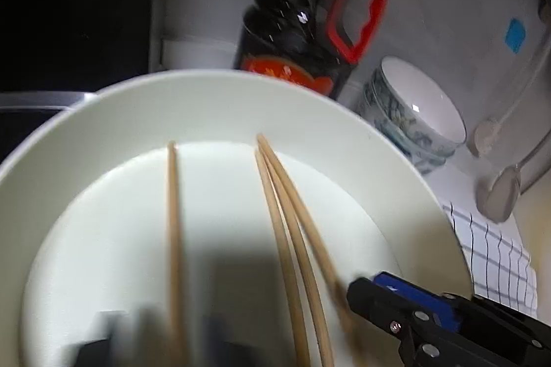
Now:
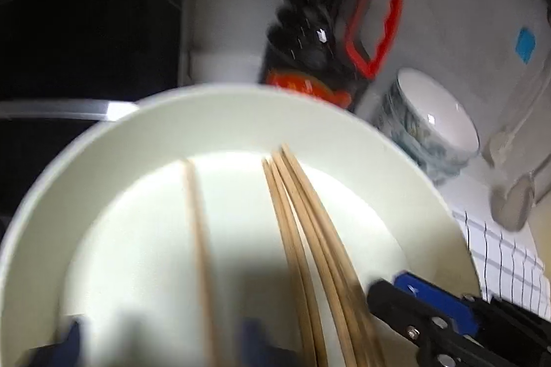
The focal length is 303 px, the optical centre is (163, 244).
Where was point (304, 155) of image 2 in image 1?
[283, 144]
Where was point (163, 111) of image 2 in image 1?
[130, 97]
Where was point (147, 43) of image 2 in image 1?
[118, 30]
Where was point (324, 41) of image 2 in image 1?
[304, 23]
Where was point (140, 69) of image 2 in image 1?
[111, 57]
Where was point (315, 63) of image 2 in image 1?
[294, 48]
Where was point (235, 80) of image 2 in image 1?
[210, 66]
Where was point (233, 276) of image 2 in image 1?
[206, 271]
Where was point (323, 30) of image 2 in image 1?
[304, 13]
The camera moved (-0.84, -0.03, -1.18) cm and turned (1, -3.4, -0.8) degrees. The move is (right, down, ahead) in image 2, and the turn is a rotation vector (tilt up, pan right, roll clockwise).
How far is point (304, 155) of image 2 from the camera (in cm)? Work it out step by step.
Same point in image 1: (283, 144)
Lens distortion: too large to triangulate
Depth ≈ 21.3 cm
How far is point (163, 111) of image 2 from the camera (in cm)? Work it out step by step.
Same point in image 1: (130, 97)
Lens distortion: too large to triangulate
Depth ≈ 17.6 cm
